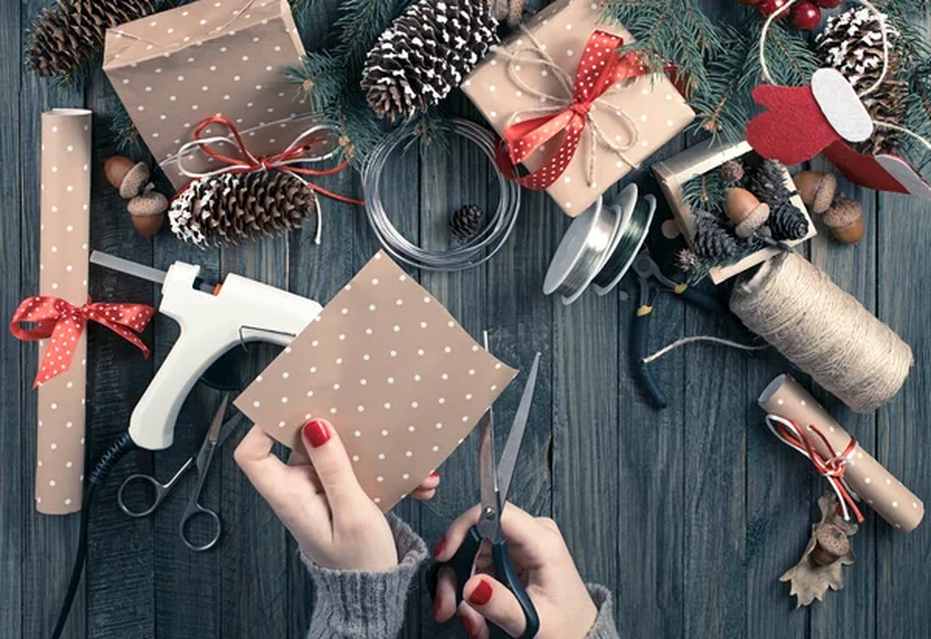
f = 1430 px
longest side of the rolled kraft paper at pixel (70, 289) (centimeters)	29.0
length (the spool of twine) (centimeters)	13.1
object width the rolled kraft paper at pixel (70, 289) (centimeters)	3.5
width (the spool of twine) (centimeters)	6.3
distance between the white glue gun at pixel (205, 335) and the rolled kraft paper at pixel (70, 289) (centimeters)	10.9
